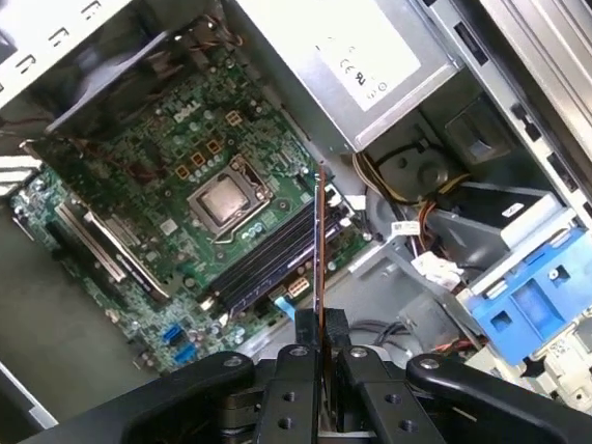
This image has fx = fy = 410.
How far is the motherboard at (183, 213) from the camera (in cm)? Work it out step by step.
Real span: about 24.4 cm
Edge pixels: (78, 281), (298, 141)
Span in the image = sqrt((298 - 78)^2 + (281 - 141)^2) = 261 px
Distance from the camera = focal length * real span / span in the image = 410 * 24.4 / 261 = 38.3 cm
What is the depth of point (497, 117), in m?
0.238
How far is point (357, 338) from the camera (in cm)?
41.3
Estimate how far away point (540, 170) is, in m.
0.240
